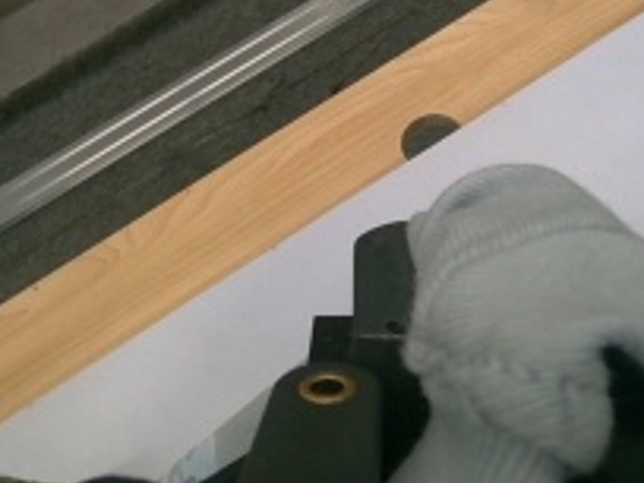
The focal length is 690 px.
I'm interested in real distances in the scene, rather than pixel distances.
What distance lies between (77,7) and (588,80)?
1.244 meters

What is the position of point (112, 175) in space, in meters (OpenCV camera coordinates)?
(-0.395, -0.126, 1.321)

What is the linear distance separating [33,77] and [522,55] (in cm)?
114.4

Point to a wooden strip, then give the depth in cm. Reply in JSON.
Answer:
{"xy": [165, 273], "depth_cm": 52.6}

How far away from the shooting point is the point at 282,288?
479 millimetres

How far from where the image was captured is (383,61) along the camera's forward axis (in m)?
1.292

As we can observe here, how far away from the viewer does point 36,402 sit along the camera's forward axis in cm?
48.5

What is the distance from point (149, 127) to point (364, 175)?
0.895 metres

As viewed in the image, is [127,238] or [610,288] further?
[127,238]

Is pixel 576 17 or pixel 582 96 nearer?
pixel 582 96

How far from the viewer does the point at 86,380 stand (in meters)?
0.483

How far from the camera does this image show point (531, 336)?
65mm

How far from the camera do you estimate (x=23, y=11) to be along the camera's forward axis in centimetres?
148.0

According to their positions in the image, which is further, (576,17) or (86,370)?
(576,17)

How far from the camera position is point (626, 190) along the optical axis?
0.455 meters

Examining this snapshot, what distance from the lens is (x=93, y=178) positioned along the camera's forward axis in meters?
1.322

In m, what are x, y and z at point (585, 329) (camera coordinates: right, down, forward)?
(0.026, 0.009, 0.065)

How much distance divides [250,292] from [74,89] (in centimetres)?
108.8
